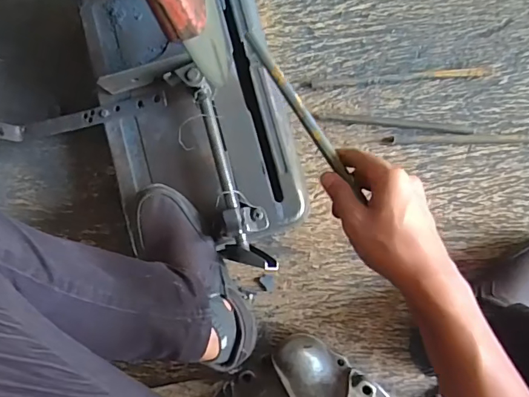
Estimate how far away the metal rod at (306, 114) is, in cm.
40.5
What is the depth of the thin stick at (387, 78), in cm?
66.3
